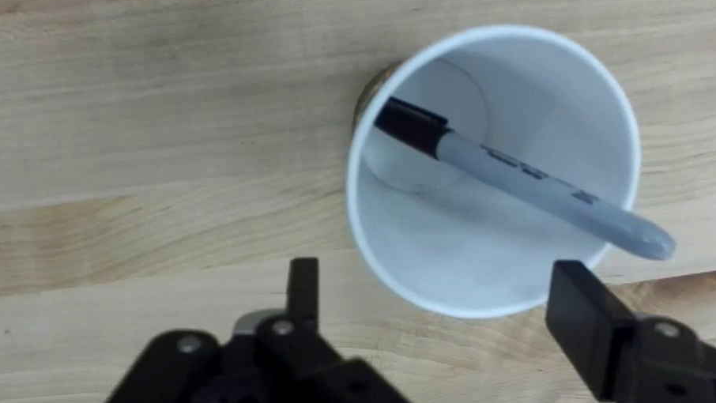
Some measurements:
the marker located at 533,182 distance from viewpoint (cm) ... 19.2
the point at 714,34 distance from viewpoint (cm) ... 28.1
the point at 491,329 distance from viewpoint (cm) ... 31.4
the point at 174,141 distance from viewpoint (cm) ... 26.6
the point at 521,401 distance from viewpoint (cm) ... 33.0
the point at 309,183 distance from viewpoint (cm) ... 28.0
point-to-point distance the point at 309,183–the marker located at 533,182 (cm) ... 11.9
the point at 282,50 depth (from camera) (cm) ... 26.1
